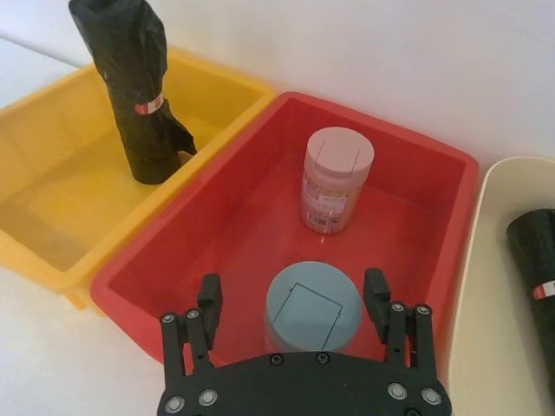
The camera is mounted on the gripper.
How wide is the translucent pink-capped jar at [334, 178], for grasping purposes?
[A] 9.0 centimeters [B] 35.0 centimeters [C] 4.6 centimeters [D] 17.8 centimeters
[C]
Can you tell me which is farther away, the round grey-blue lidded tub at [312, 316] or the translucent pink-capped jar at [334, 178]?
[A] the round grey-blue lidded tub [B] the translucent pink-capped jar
[B]
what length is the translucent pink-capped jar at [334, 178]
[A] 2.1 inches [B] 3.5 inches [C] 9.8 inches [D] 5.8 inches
[B]
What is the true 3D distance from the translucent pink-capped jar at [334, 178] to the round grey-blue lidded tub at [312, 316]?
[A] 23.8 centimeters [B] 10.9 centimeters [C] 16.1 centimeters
[B]
